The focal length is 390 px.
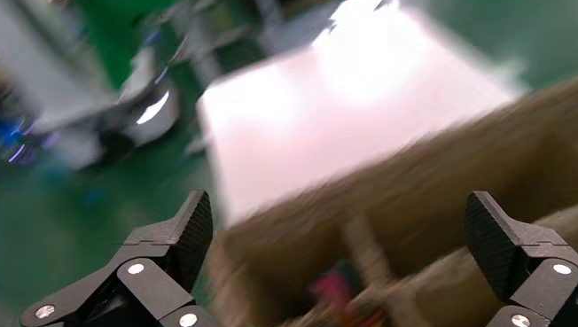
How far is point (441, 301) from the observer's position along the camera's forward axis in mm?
251

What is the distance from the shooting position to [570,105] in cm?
31.0

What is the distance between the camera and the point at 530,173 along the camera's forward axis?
343 mm

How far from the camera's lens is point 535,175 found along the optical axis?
1.132 ft

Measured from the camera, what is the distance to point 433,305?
0.821ft

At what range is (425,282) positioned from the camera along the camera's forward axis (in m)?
0.24
